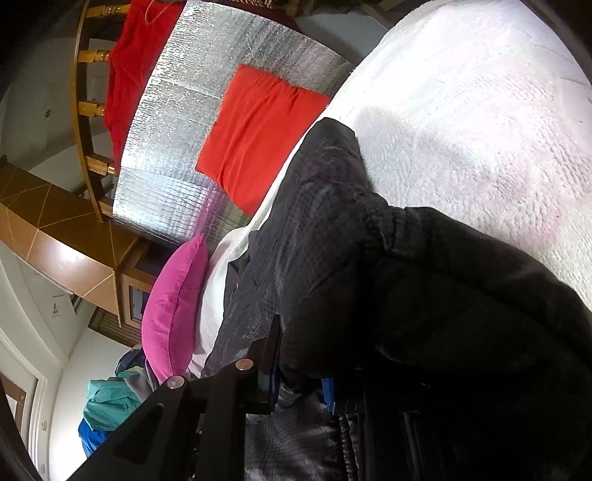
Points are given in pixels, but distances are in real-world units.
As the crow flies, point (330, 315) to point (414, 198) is 8 cm.
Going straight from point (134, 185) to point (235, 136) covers 50 cm.
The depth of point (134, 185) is 70 cm.
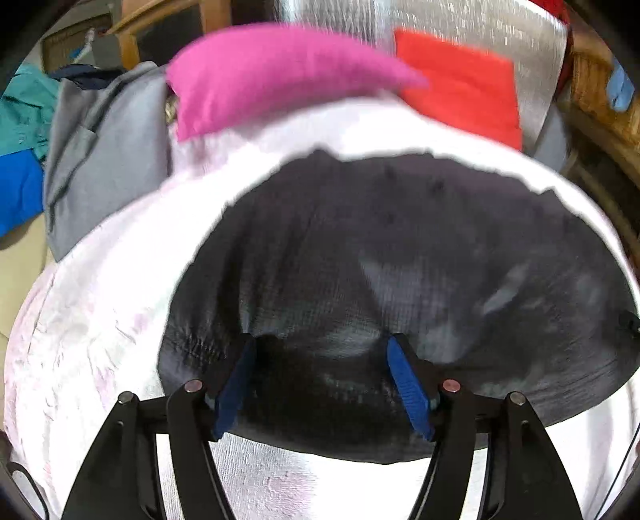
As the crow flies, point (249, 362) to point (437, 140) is 46 cm.
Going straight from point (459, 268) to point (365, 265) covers 6 cm.
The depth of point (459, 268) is 14 cm.
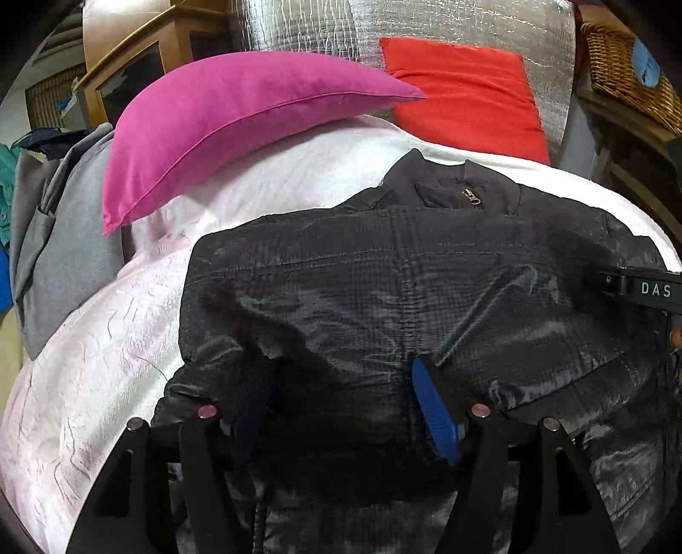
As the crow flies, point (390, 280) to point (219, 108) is 22 cm.
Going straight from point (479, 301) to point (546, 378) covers 6 cm.
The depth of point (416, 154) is 30 cm.
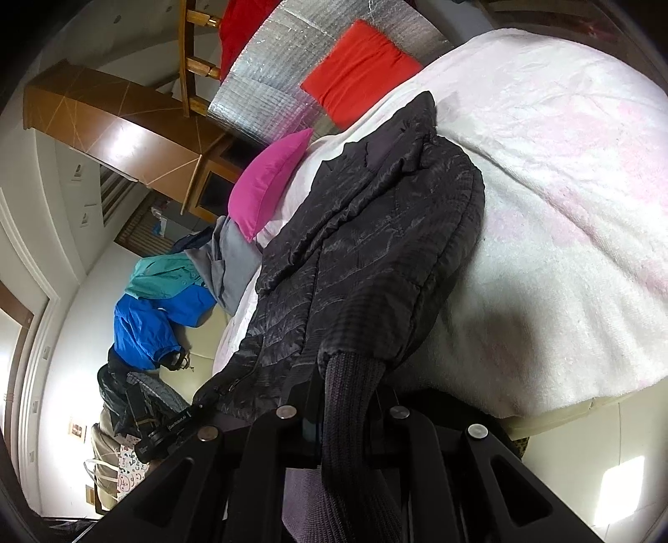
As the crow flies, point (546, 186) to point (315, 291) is 31 cm.
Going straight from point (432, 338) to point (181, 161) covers 130 cm.
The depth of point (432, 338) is 20 cm.
